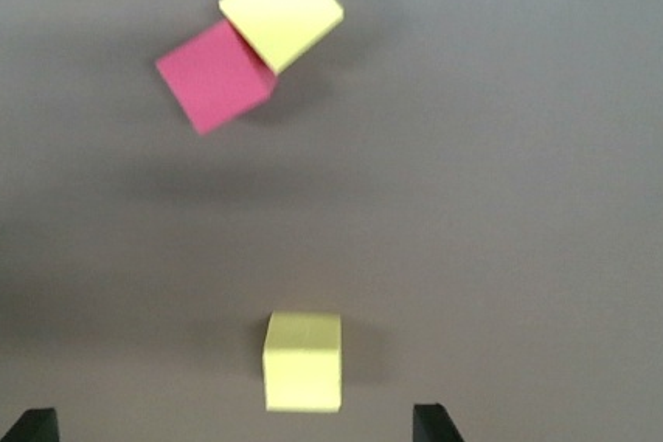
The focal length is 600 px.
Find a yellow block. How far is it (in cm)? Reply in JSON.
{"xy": [281, 8], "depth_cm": 39.6}
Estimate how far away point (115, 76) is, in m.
0.490
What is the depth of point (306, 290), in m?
0.540
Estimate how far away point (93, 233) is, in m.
0.545
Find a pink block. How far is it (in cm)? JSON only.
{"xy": [216, 75], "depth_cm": 41.9}
